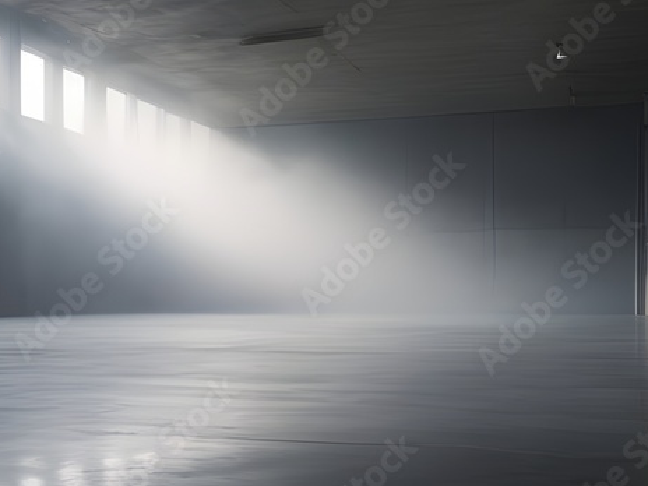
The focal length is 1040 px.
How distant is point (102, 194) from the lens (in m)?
24.1

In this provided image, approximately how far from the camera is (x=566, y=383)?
233 inches

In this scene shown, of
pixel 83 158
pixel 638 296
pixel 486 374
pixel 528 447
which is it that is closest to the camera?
pixel 528 447

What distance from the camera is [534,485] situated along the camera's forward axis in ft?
8.89

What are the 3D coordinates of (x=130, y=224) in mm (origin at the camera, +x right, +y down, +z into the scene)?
(-4885, -479, 25997)

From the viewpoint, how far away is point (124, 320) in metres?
18.8

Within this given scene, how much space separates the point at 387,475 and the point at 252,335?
396 inches

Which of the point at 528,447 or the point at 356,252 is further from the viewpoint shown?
the point at 356,252

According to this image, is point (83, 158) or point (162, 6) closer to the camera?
point (162, 6)

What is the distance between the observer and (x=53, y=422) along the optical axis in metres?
3.89

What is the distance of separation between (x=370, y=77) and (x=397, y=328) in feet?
35.8

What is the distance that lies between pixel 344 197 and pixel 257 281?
3.51 m

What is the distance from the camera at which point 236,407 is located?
4532mm

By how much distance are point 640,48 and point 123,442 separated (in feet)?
68.2

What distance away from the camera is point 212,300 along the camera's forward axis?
29.6m

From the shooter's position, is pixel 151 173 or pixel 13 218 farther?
pixel 151 173

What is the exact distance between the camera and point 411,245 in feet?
95.5

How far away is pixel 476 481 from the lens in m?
2.77

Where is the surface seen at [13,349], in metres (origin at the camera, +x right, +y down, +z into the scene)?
(-2.79, 0.95, 9.07)

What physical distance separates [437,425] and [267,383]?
208cm

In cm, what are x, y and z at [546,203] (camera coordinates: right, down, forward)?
(583, -101, 2827)

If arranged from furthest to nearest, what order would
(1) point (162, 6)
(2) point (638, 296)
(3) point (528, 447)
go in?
(2) point (638, 296)
(1) point (162, 6)
(3) point (528, 447)

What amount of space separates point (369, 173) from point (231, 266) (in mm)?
4750
